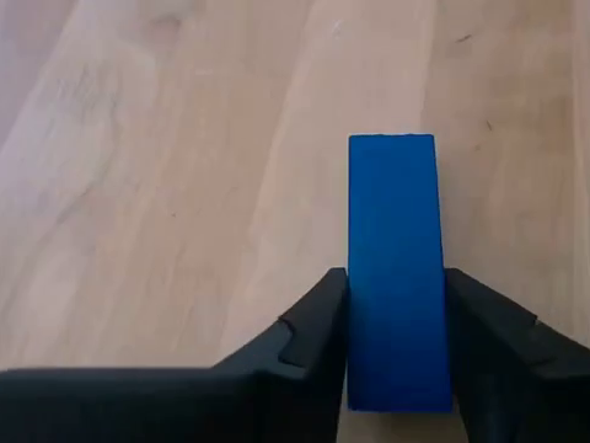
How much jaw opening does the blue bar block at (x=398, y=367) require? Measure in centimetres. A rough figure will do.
2 centimetres
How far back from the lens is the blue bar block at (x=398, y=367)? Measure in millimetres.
91 millimetres
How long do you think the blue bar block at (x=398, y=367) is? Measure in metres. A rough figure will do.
0.07 metres
